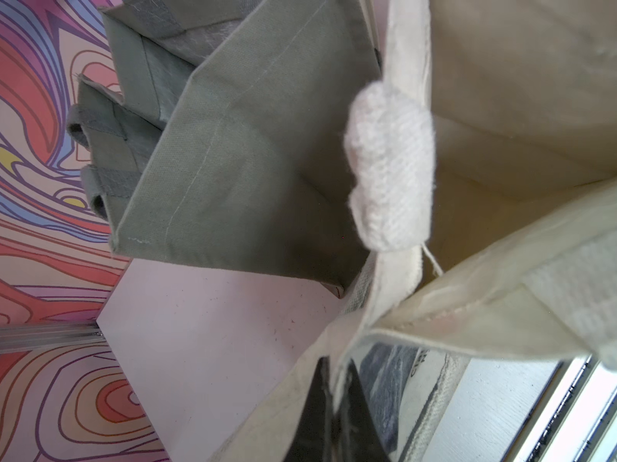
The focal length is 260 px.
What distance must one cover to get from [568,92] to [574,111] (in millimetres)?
13

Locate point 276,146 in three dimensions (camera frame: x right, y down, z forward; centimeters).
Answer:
(-2.4, -6.4, 20.9)

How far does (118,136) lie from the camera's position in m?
0.264

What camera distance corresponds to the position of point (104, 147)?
0.231m

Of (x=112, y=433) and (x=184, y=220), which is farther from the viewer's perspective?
(x=112, y=433)

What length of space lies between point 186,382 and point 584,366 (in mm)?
573

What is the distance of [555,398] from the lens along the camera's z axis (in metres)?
0.260

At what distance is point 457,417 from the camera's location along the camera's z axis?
296 mm

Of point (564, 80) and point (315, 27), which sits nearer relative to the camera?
point (564, 80)

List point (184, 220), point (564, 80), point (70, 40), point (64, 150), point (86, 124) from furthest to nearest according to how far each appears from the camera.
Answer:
point (64, 150), point (70, 40), point (86, 124), point (184, 220), point (564, 80)

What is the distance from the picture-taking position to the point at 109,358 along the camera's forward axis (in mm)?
629

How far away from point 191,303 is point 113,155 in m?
0.354

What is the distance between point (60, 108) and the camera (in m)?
0.464

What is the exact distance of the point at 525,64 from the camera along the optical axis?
110 mm

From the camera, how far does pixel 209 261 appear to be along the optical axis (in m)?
0.195

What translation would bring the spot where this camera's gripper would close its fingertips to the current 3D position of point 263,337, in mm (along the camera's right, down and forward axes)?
(-80, 112, 335)

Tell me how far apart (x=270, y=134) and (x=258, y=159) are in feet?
0.065

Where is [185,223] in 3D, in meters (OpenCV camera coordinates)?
(-0.077, -0.005, 0.173)

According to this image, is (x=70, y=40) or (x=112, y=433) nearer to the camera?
(x=70, y=40)

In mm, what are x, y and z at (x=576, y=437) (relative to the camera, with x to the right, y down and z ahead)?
(281, 203, 246)

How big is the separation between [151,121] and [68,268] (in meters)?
0.482

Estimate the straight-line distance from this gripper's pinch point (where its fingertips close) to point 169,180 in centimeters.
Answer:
13.2

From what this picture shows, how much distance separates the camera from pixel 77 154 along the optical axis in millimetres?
507

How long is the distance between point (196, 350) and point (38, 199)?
1.218ft

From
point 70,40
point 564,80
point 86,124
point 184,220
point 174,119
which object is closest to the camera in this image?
point 564,80

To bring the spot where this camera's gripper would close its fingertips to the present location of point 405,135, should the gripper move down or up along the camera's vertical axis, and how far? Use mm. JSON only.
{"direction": "up", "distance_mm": 72}

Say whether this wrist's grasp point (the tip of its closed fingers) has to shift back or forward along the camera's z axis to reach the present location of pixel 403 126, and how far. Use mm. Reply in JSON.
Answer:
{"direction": "back", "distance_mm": 32}
